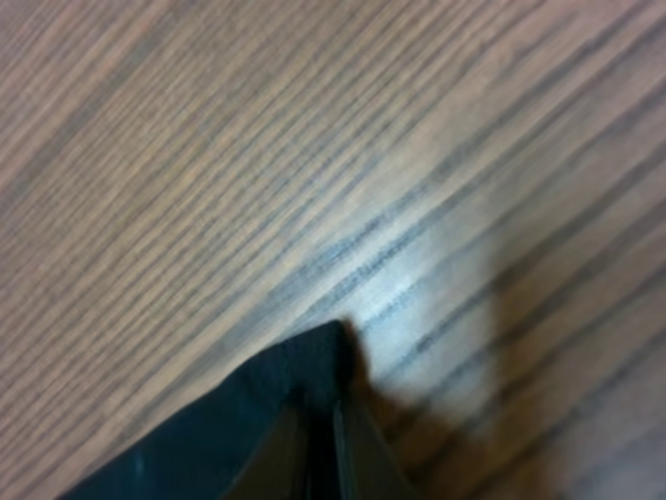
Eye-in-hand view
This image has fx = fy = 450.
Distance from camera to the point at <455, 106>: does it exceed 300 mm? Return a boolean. False
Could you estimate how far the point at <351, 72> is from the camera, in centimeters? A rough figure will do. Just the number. 11
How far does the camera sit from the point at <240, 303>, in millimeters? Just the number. 112
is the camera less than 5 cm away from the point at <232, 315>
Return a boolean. False
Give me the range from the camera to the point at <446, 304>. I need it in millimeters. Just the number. 98
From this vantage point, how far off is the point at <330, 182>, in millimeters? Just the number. 108
